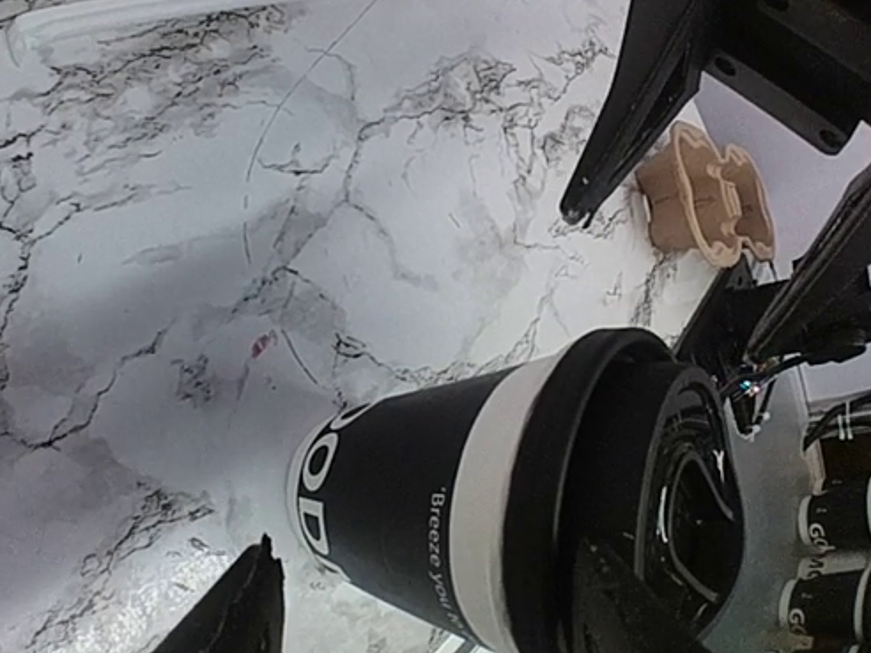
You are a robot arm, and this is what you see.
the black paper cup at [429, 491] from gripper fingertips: 3 cm.
